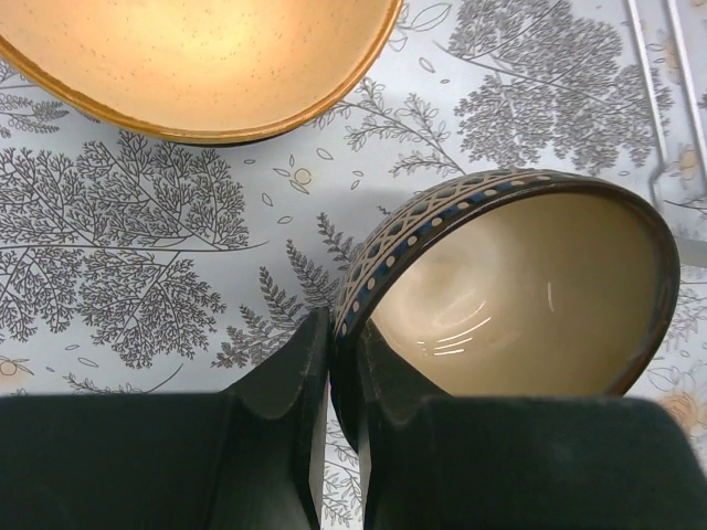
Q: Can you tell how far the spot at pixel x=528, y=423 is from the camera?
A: Approximately 0.033 m
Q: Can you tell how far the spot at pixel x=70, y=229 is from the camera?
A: Approximately 0.184 m
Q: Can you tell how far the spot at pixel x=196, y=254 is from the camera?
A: Approximately 0.196 m
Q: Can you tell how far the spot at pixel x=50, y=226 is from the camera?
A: Approximately 0.183 m
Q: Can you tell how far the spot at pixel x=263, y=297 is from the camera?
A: Approximately 0.206 m
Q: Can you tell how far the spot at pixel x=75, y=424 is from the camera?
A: Approximately 0.032 m
